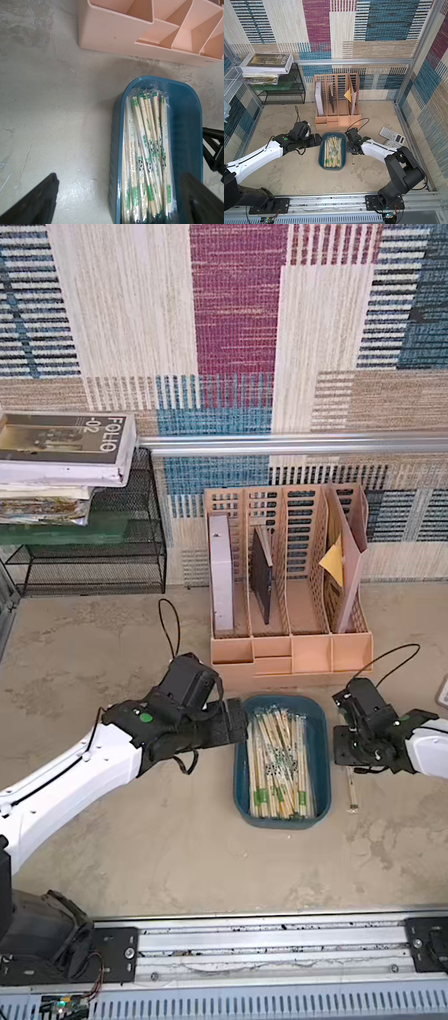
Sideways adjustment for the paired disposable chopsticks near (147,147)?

Right by 0.047m.

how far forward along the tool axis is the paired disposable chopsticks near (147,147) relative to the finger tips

About 0.112m.

